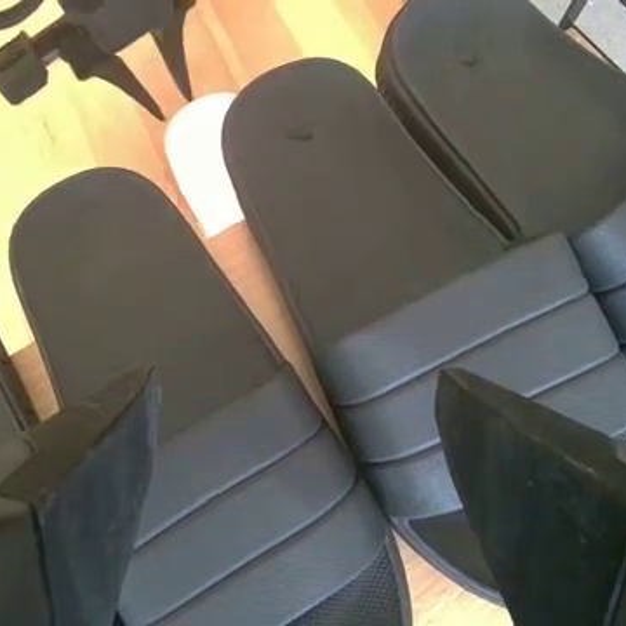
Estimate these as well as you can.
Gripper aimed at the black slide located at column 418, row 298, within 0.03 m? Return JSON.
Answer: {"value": false}
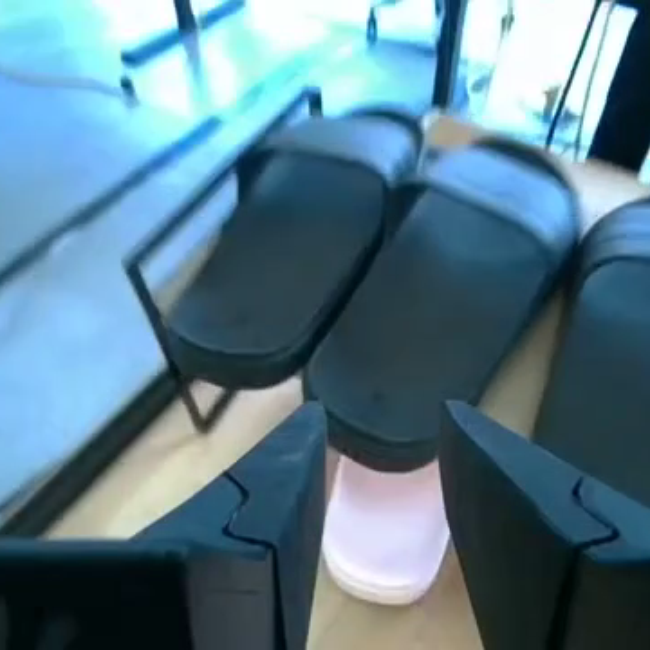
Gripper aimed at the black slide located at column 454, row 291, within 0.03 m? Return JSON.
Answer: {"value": false}
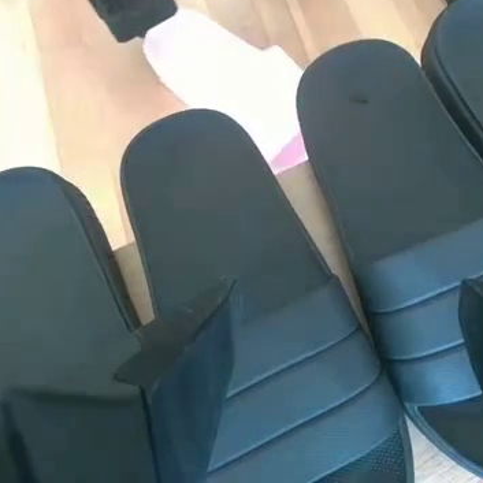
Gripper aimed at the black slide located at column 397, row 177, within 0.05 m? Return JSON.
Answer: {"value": true}
